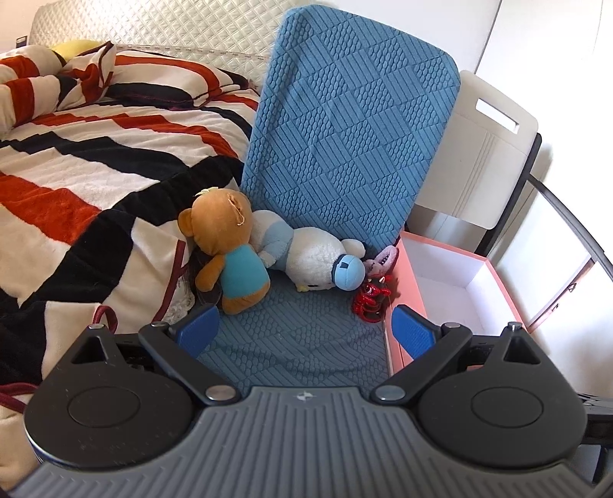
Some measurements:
Operator: Of the surface at <107, 254> and the surface at <307, 304>, is the latter farther from the camera?
Robot: yes
Operator: Of the surface at <297, 203> and the surface at <162, 282>, is the latter farther from the camera?
Robot: no
Operator: Of the surface at <268, 482> and the surface at <400, 204>, is the latter farther from the camera?
Robot: yes
